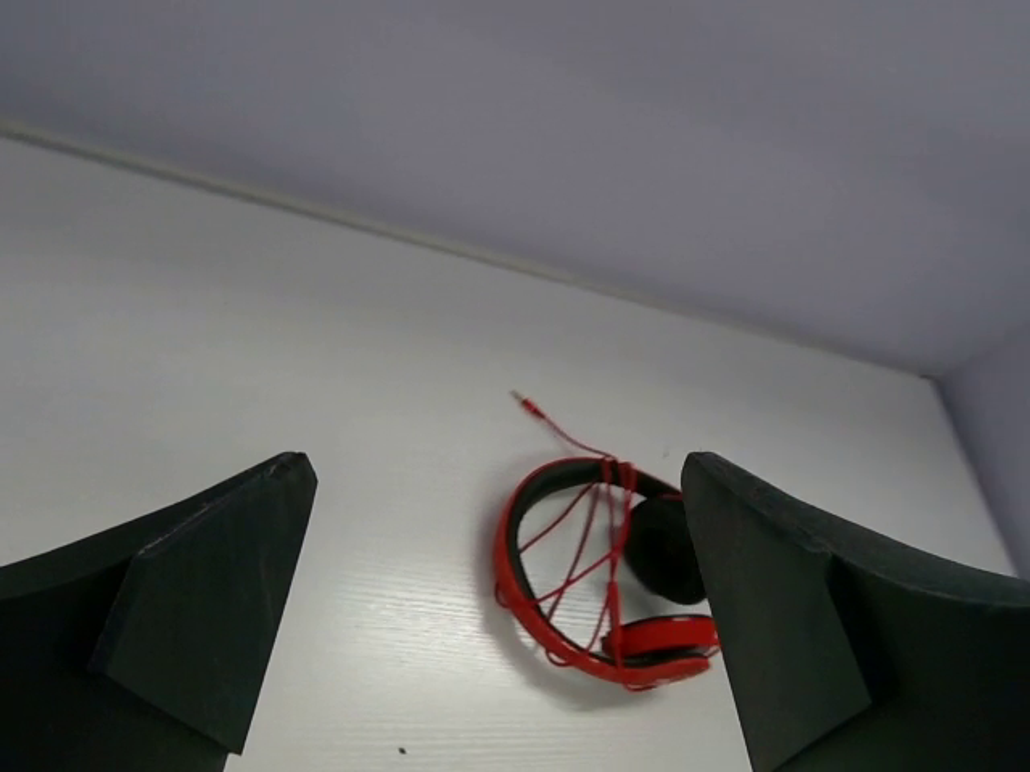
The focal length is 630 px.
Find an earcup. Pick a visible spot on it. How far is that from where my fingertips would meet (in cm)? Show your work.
Where the fingertips would meet: at (494, 463), depth ~ 14.9 cm
Earcup: at (660, 547), depth ~ 50.9 cm
Forward = object depth - fingertip depth = 50.9 - 14.9 = 36.0 cm
Right of the fingertips ~ 12.0 cm
Down from the fingertips ~ 10.7 cm
Straight-line distance = sqrt(forward**2 + right**2 + down**2) = sqrt(36.0**2 + 12.0**2 + 10.7**2) = 39.4 cm
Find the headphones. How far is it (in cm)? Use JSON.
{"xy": [652, 652], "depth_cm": 42.8}
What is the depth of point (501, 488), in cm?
52.3
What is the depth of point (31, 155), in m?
0.522
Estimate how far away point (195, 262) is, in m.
0.527
